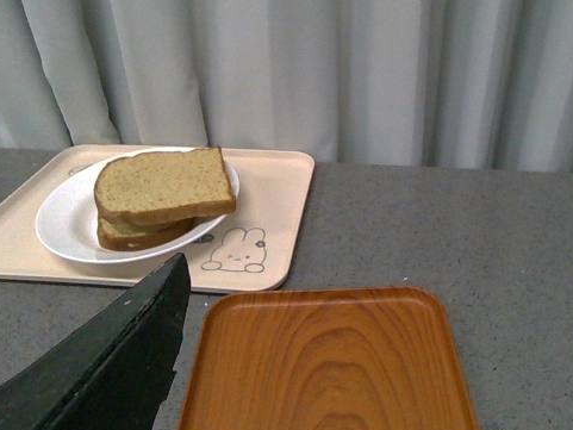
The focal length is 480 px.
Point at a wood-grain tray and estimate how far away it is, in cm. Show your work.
Pixel: (357, 361)
Edges: (194, 362), (458, 362)
Apparent span = 458 − 194 = 264 px
Real span ≈ 21.9 cm
Depth = focal length × real span ÷ apparent span = 480 × 21.9 ÷ 264 = 39.8 cm
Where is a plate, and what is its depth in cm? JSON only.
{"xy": [67, 215], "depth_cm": 57.2}
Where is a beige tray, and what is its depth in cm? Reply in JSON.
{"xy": [4, 248], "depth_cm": 52.3}
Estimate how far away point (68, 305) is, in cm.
45.8
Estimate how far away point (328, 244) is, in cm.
53.6
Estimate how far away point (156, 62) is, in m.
0.608
